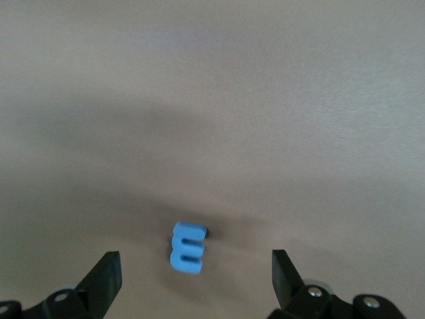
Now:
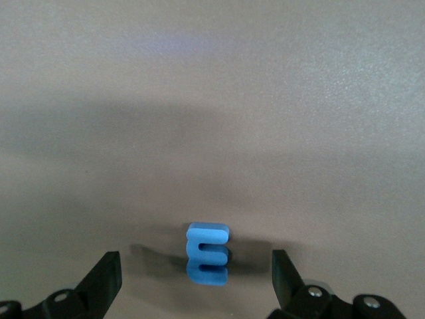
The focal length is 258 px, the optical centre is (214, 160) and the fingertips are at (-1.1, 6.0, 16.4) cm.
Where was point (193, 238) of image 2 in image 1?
[178, 233]
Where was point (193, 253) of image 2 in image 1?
[176, 246]
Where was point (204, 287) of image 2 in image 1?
[183, 274]
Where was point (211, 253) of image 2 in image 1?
[191, 247]
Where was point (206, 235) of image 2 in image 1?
[188, 232]
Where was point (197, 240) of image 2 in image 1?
[181, 235]
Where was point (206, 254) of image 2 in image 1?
[186, 247]
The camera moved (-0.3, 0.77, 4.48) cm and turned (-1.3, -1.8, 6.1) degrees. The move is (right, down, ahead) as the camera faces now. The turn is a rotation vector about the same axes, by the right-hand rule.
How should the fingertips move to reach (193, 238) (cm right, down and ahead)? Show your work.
In image 1: (178, 233)
Lens distortion: small
Corrected for the turn = (178, 233) rotated by (1.3, 1.8, -6.1) degrees = (194, 229)
Disparity in y = 229 - 238 = -9 px, too small to triangulate
Estimated depth ~ 14.6 cm
Right of the camera = (x - centre x) * depth / focal length = (193 - 214) * 14.6 / 258 = -1.2 cm
Down from the camera = (y - centre y) * depth / focal length = (238 - 160) * 14.6 / 258 = 4.4 cm
From the fingertips = (right, down, depth) - fingertips = (-1.2, 4.4, 14.6) - (-1.1, 6.0, 16.4) = (-0.1, -1.6, -1.8) cm
If I closed now, would that point be between the fingertips? maybe
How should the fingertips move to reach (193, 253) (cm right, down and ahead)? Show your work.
In image 1: (176, 246)
Lens distortion: small
Corrected for the turn = (176, 246) rotated by (1.3, 1.8, -6.1) degrees = (193, 242)
Disparity in y = 242 - 253 = -11 px
Pixels from centre = 242 - 160 = 82 px
Depth = (focal length * move down - pixels from centre * move ahead) / disparity = (258 * 0.77 - 82 * 4.48) / (-11) = (198.66 - 367.36) / (-11) = -168.7 / (-11) = 15.3 cm
Right of the camera = (x - centre x) * depth / focal length = (193 - 214) * 15.3 / 258 = -1.2 cm
Down from the camera = (y - centre y) * depth / focal length = (253 - 160) * 15.3 / 258 = 5.5 cm
From the fingertips = (right, down, depth) - fingertips = (-1.2, 5.5, 15.3) - (-1.1, 6.0, 16.4) = (-0.1, -0.5, -1.1) cm
If I closed now, would that point be between the fingertips? yes
